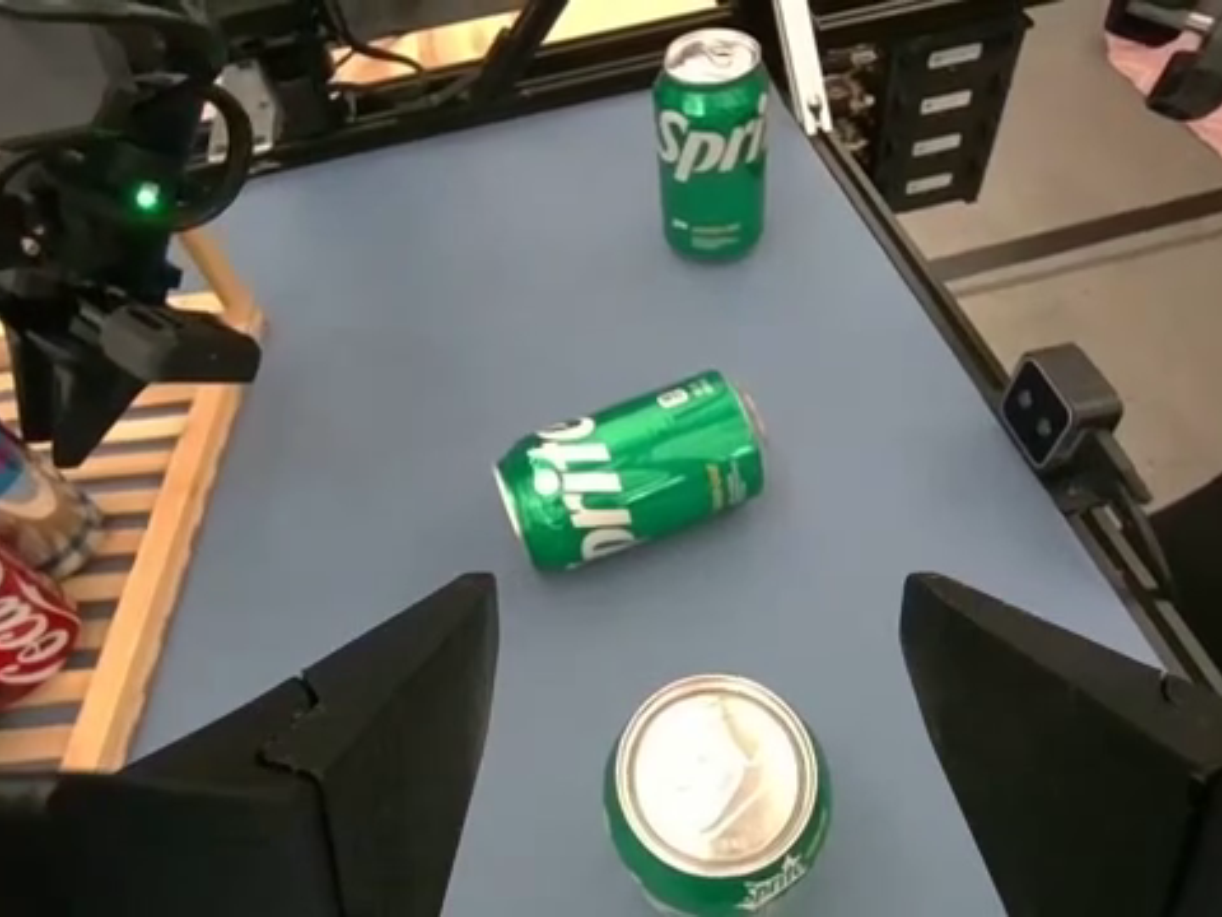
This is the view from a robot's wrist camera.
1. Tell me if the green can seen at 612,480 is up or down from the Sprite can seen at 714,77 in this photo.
Down
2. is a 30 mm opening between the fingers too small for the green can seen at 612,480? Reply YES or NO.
YES
